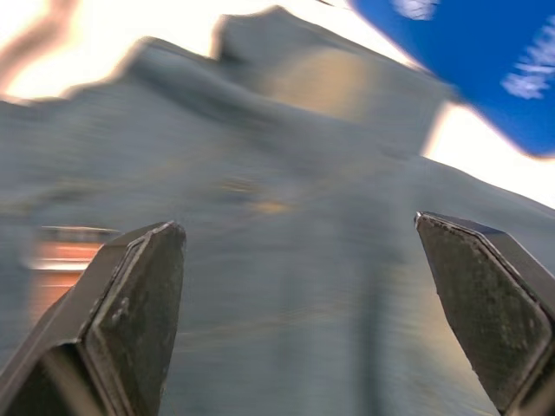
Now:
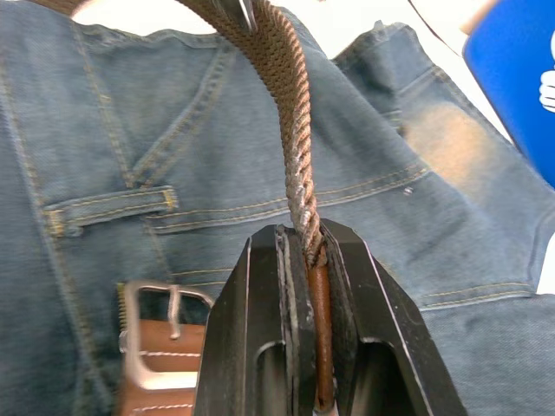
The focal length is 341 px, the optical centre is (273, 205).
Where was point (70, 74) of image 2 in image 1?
[13, 137]
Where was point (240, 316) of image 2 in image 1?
on the gripper
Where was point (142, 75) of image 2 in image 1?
[59, 120]
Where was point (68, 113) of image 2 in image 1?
[14, 160]
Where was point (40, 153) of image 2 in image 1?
out of view
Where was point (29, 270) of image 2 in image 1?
out of view
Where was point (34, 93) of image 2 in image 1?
out of view
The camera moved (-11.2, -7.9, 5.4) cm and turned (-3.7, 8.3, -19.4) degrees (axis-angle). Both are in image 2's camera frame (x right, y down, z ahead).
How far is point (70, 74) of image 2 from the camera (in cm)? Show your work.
In image 1: (13, 137)
Lens distortion: small
Without the rotation = (13, 137) rotated by (3.7, -8.3, 19.4) degrees = (-33, -2)
Disparity in x = -33 - 70 = -103 px
Pixels from centre = -33 - 273 = -306 px
Depth = (focal length * move right - pixels from centre * move ahead) / disparity = (341 * (-11.2) - (-306) * 5.4) / (-103) = (-3819.2 - (-1652.4)) / (-103) = -2166.8 / (-103) = 21.0 cm
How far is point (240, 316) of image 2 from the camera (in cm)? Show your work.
In image 1: it moves with the camera, so can't triangulate
Estimated depth ≈ 6.0 cm
